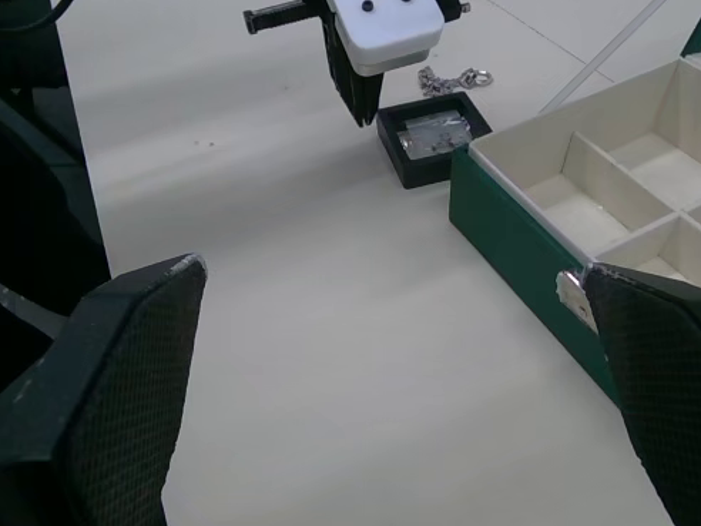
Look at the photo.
does the spot at pixel (177, 153) exceed 0.79 m in distance from the camera
Write 1 for yes and 0 for no. 0
For this image, determine the depth of the spot at pixel (110, 184). Answer in a sentence. Looking through the camera, the spot at pixel (110, 184) is about 0.401 m away.
Which is farther away in this picture, the spot at pixel (381, 387) or the spot at pixel (255, 234)? Answer in a sentence. Between the spot at pixel (381, 387) and the spot at pixel (255, 234), the object deeper in the scene is the spot at pixel (255, 234).
If I'm looking through this camera, how far away is the spot at pixel (525, 60)? Tell me briefly. The spot at pixel (525, 60) sits 0.445 m from the camera.
